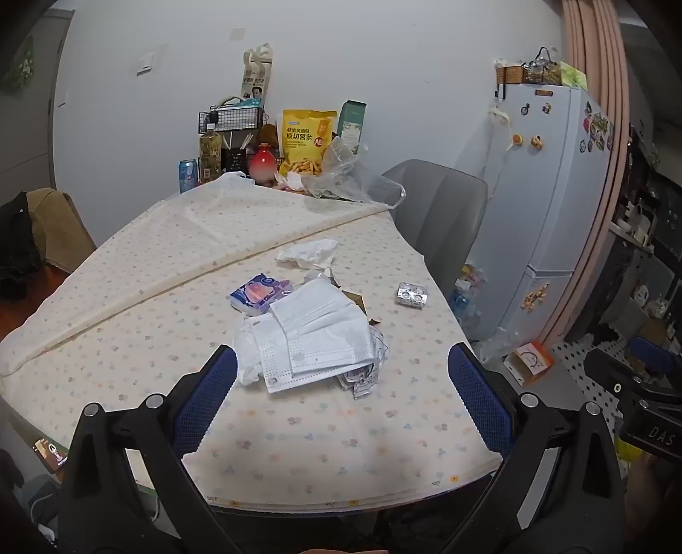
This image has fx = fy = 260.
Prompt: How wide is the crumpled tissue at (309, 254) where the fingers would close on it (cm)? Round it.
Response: 4cm

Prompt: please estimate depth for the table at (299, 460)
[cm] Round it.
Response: 17cm

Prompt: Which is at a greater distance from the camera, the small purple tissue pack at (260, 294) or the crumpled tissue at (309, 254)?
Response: the crumpled tissue

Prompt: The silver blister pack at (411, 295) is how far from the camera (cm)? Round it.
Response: 35cm

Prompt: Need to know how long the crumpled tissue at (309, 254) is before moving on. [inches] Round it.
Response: 4in

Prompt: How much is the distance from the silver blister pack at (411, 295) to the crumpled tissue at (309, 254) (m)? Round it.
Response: 0.16m

